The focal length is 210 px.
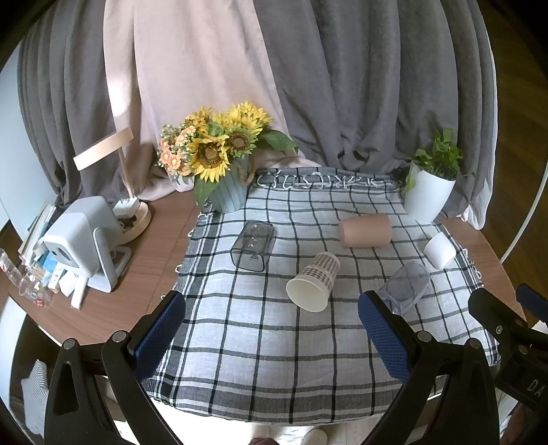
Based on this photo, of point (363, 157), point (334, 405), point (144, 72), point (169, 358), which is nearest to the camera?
point (334, 405)

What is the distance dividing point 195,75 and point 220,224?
0.41 meters

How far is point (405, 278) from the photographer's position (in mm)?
301

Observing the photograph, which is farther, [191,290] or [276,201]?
[276,201]

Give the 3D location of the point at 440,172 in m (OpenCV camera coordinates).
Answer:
(0.460, -0.165, 0.419)

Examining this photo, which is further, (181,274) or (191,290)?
(181,274)

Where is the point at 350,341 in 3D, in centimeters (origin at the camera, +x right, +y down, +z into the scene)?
(12.9, 17.7, 29.3)

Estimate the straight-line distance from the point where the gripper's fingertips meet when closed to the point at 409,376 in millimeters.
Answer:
97

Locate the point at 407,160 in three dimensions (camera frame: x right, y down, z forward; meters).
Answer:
(0.474, -0.251, 0.591)

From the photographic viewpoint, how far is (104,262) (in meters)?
0.34

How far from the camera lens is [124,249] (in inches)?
18.44

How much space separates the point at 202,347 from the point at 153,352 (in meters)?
0.28

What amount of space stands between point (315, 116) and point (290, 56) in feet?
0.60

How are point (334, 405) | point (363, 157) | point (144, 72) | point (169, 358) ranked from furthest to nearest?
point (363, 157) > point (144, 72) > point (169, 358) > point (334, 405)

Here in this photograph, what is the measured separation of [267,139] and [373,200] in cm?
35.7

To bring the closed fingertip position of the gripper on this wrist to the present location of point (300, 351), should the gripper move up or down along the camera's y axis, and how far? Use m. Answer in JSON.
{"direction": "down", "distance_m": 0.152}

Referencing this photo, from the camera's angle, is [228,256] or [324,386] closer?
[324,386]

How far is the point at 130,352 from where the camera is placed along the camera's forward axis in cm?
5.7

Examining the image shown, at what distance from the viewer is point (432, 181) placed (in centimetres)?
39.8

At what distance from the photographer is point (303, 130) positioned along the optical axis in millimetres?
598

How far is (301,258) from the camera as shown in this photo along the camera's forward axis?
0.43 meters

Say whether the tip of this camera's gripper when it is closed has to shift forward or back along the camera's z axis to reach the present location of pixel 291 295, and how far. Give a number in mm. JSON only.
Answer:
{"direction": "forward", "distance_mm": 218}

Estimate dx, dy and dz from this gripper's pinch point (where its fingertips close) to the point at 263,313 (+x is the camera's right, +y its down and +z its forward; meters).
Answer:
(-0.014, 0.105, 0.215)

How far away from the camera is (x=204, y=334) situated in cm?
31.6

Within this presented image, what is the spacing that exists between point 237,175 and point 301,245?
0.730 ft

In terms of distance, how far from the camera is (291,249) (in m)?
0.45

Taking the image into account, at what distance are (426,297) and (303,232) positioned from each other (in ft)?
1.05
